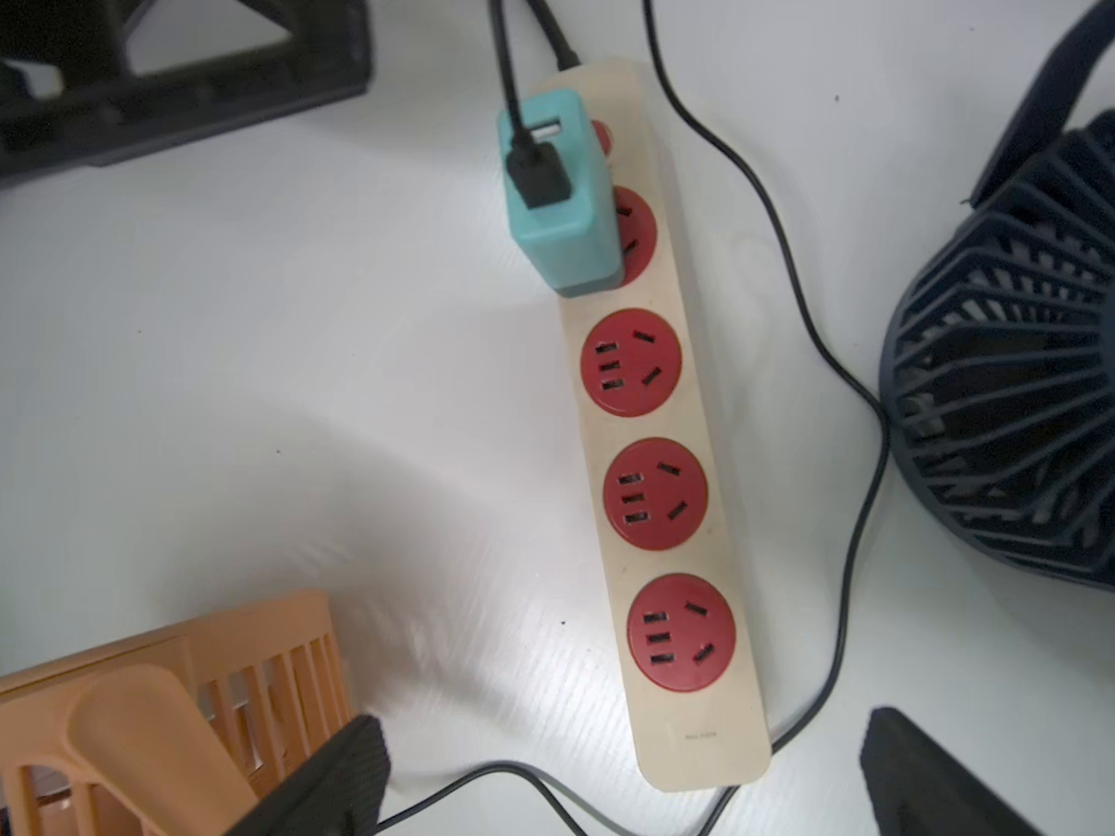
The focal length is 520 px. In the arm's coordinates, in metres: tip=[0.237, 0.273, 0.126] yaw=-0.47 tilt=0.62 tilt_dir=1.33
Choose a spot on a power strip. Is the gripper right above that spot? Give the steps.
Power strip: pixel (650, 424)
Going straight down, the gripper lands at: (662, 644)
Offset right in the picture: about -0.004 m
Offset up in the picture: about 0.072 m
Picture right, in the arm's axes = (cos(yaw), sin(yaw)) = (cos(-0.47), sin(-0.47)) = (0.892, -0.453)
Picture up, in the arm's axes = (-sin(yaw), cos(yaw)) = (0.453, 0.892)
Move = offset right * picture right + offset up * picture up = -0.004 * (0.892, -0.453) + 0.072 * (0.453, 0.892) = (0.029, 0.066) m
Goal = tip + move = (0.237, 0.273) + (0.029, 0.066) = (0.266, 0.339) m
Distance to move = sqrt(0.029^2 + 0.066^2) = 0.072 m
Lined up (within 0.02 m)? 0.072 >= 0.02, so no
